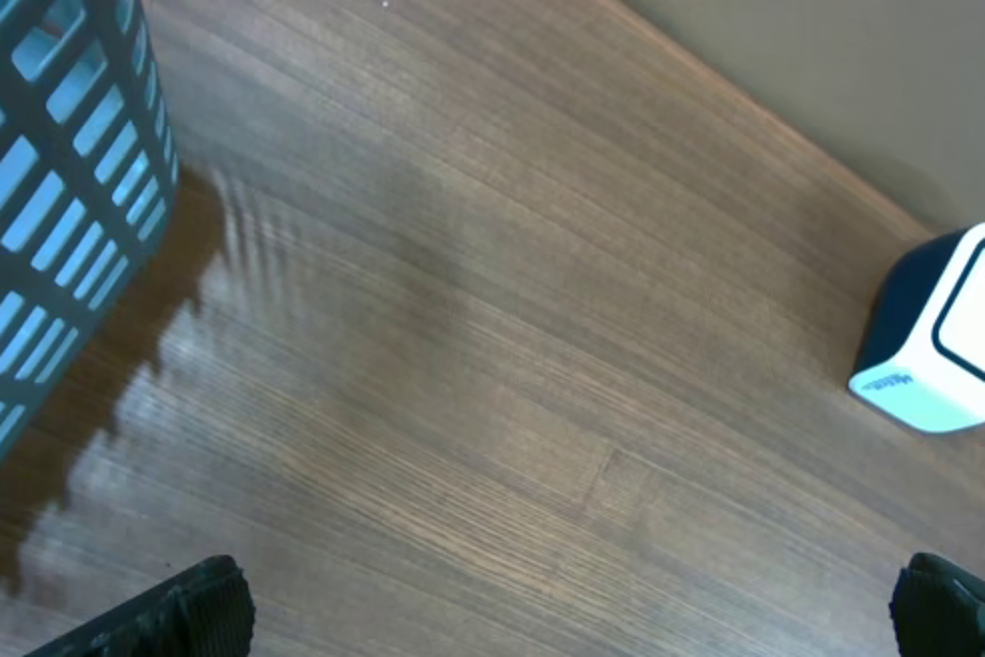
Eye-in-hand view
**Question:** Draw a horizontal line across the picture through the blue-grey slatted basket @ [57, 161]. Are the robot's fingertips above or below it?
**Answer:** below

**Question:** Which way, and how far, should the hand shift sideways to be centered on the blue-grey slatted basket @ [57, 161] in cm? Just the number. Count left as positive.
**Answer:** 16.3

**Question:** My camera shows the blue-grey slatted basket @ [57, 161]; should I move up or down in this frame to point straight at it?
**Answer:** up

